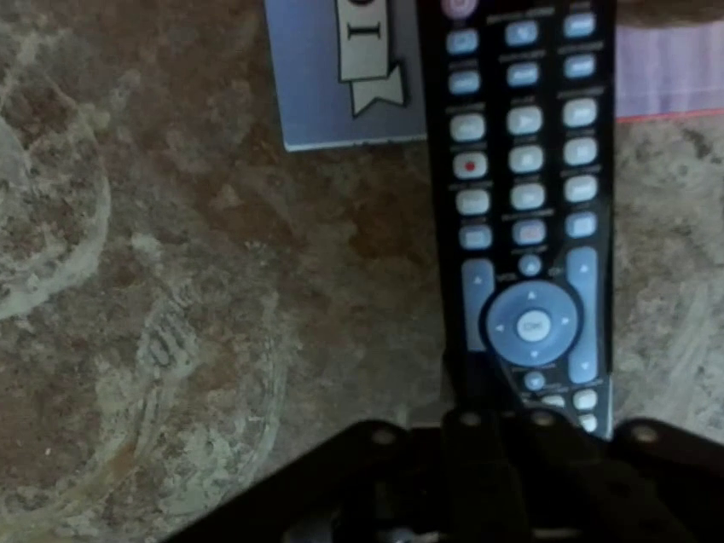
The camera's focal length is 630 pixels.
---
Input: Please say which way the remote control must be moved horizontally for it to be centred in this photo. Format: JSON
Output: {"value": "left"}
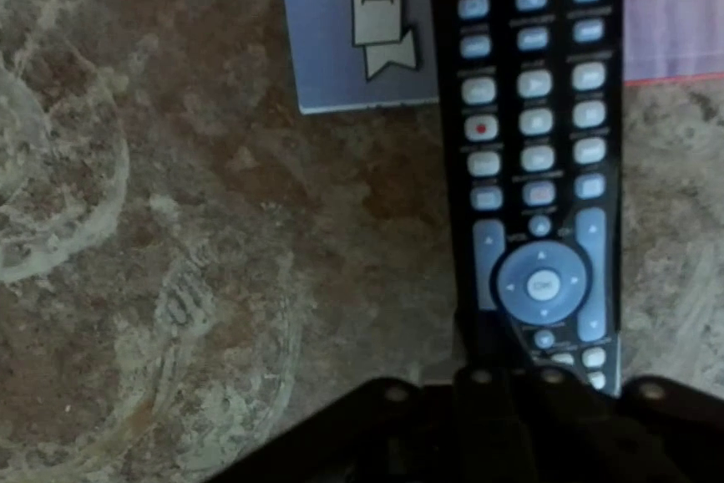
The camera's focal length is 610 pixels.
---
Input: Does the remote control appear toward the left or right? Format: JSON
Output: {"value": "right"}
